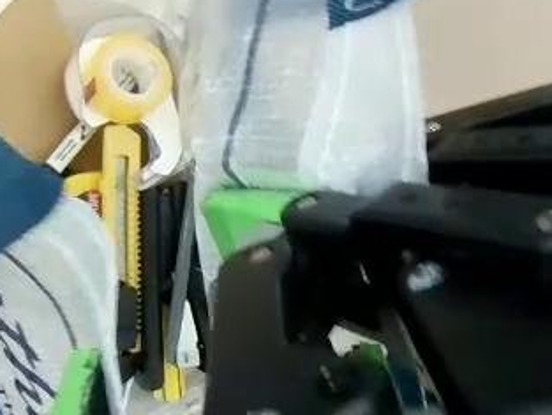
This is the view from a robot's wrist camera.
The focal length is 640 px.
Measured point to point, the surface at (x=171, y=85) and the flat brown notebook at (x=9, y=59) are 98 millimetres apart.
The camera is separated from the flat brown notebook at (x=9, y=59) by 343 millimetres.
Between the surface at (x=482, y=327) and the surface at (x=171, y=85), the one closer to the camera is the surface at (x=482, y=327).
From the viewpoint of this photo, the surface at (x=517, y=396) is 67 millimetres away.
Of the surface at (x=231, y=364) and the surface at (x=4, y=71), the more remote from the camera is the surface at (x=4, y=71).
